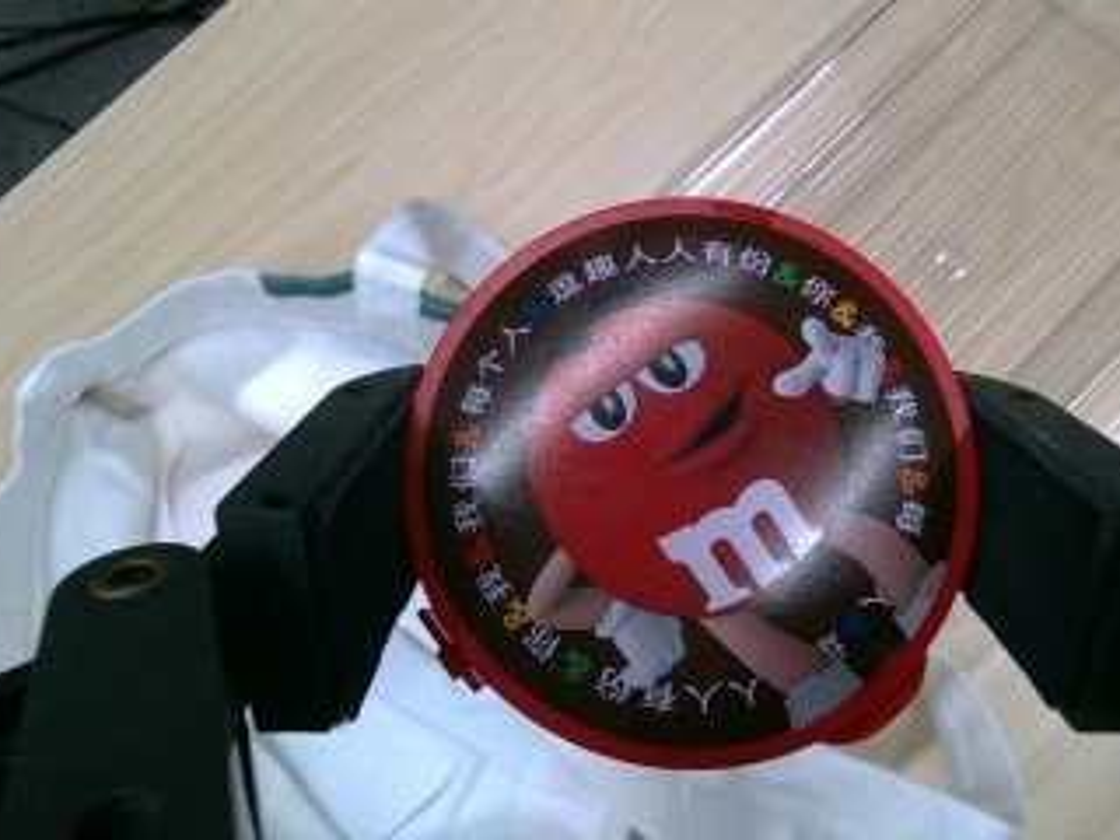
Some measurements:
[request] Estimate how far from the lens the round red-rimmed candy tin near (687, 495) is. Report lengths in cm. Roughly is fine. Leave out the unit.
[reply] 9
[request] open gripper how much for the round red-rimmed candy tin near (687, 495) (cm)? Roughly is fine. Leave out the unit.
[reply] 7
